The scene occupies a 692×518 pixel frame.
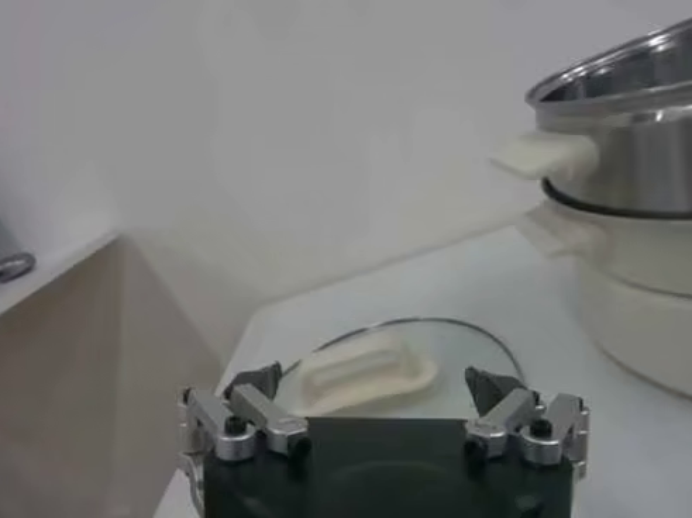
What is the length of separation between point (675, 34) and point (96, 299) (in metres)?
0.87

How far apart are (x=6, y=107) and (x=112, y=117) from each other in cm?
16.5

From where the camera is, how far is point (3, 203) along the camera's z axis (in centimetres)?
76.4

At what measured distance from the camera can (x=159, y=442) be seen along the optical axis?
902 millimetres

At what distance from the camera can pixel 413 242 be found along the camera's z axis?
0.73 meters

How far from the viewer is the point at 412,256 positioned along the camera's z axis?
0.73m

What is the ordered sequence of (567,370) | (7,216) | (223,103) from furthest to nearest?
1. (7,216)
2. (223,103)
3. (567,370)

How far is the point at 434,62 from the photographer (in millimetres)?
644

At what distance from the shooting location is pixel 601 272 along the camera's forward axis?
0.33 metres

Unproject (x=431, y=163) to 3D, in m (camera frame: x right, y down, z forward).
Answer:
(0.129, -0.142, 0.689)

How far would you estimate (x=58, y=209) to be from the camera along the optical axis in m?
0.76

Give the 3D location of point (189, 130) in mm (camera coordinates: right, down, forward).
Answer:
(-235, -194, 703)

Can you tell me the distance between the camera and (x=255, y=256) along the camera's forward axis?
759mm

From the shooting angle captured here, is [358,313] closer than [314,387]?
No

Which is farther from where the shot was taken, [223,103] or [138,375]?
[138,375]

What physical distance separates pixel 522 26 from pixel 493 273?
0.34 meters

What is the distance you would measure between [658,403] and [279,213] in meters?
0.55

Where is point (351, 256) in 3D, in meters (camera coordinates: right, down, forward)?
(0.010, -0.003, 0.744)

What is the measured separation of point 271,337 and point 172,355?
0.914 ft

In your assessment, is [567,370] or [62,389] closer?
[567,370]

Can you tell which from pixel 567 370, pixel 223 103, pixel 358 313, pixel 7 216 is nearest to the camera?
pixel 567 370

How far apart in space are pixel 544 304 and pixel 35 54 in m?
0.78

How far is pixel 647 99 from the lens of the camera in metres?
0.24
